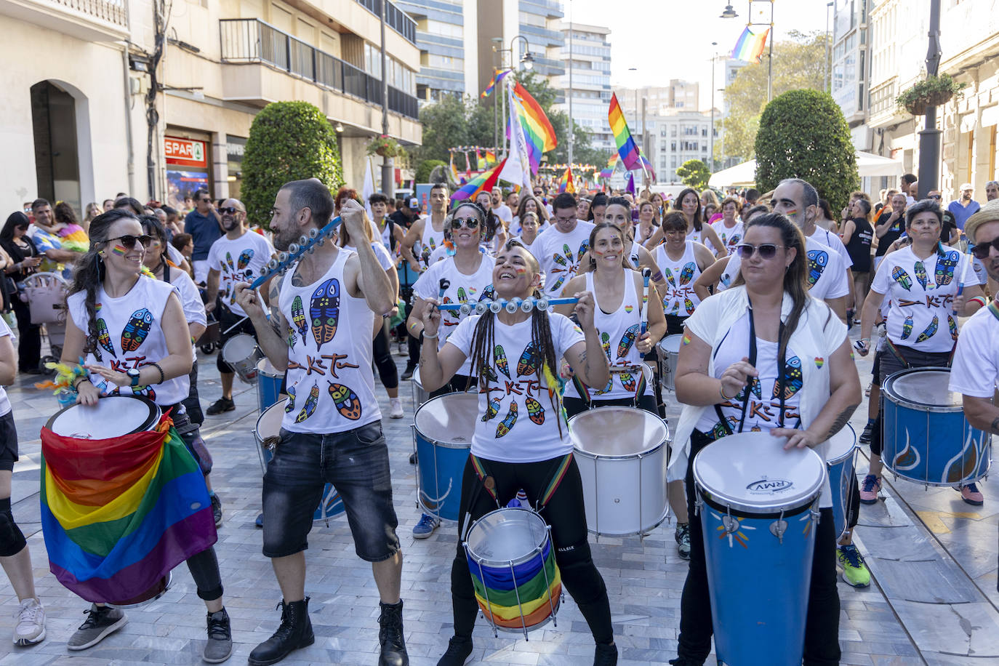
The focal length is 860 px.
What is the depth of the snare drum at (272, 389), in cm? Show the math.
Opposite edges: (263, 358), (263, 411)
Physical size ≈ 36.2 cm
Size in the image = 411 - 358 = 53 px
Depth = focal length × physical size / size in the image = 860 × 36.2 / 53 = 587.4 cm
